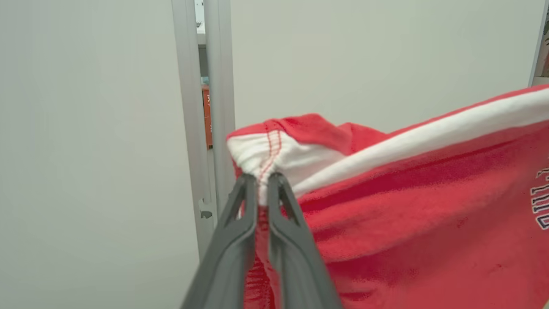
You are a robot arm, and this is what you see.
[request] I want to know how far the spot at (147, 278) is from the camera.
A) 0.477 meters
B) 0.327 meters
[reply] A) 0.477 meters
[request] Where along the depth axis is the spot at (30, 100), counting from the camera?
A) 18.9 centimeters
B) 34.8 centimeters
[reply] B) 34.8 centimeters
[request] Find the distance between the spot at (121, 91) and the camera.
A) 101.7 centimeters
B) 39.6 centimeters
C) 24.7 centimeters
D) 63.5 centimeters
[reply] B) 39.6 centimeters
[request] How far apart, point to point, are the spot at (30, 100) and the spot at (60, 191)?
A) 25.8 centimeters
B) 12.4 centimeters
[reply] B) 12.4 centimeters
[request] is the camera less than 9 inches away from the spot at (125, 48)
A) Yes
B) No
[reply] B) No
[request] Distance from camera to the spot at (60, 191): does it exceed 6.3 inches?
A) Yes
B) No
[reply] A) Yes
